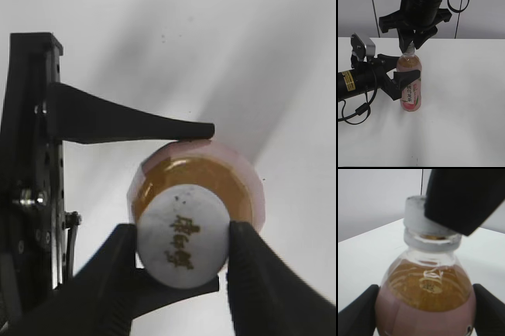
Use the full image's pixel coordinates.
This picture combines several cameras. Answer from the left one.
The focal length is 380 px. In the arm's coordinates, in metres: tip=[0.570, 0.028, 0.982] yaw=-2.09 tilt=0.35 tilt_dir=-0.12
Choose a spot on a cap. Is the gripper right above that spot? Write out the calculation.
Cap: pixel (183, 236)
Going straight down, the gripper lands at: (184, 251)
Error right in the image ≈ 0.001 m
Error up in the image ≈ 0.006 m
Image right, in the arm's axes = (cos(yaw), sin(yaw)) = (cos(-2.09), sin(-2.09)) = (-0.496, -0.868)
Image up, in the arm's axes = (-sin(yaw), cos(yaw)) = (0.868, -0.496)
Move = error right × image right + error up × image up = 0.001 × (-0.496, -0.868) + 0.006 × (0.868, -0.496) = (0.005, -0.004) m
Target = tip + move = (0.570, 0.028) + (0.005, -0.004) = (0.575, 0.024) m
Length of the move = √(0.005² + (-0.004)²) = 0.006 m
Lined up (within 0.02 m)? 0.006 < 0.02, so yes
